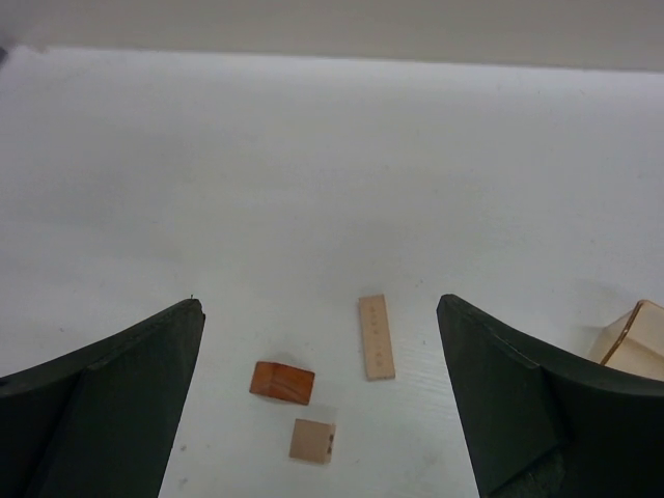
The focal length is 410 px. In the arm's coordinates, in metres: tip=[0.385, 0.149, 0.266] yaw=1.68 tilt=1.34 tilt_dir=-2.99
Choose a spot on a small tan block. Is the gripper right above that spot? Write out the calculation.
Small tan block: at (312, 441)
Spot straight below the gripper: (375, 395)
Error right in the image ≈ -0.050 m
Error up in the image ≈ -0.038 m
Image right, in the arm's axes = (cos(yaw), sin(yaw)) = (cos(1.68), sin(1.68)) = (-0.109, 0.994)
Image up, in the arm's axes = (-sin(yaw), cos(yaw)) = (-0.994, -0.109)
Move = error right * image right + error up * image up = -0.050 * (-0.109, 0.994) + (-0.038) * (-0.994, -0.109) = (0.043, -0.046) m
Target = tip + move = (0.385, 0.149) + (0.043, -0.046) = (0.428, 0.103) m
Distance to move = sqrt(0.043^2 + (-0.046)^2) = 0.063 m
Lined up (within 0.02 m)? 0.063 >= 0.02, so no
